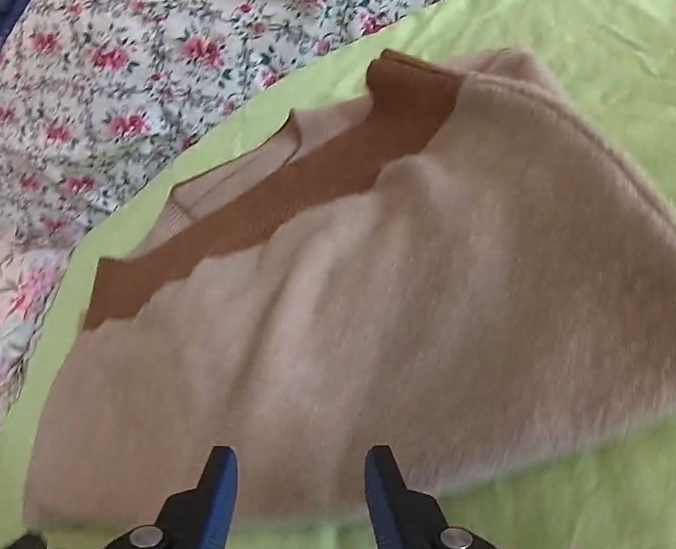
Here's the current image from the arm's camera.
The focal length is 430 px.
the spot at (528, 313) range from camera (centimeters) = 16
the spot at (166, 57) range from camera (centimeters) = 48
spatial distance the spot at (527, 346) to the spot at (407, 370) (centimeters) = 5
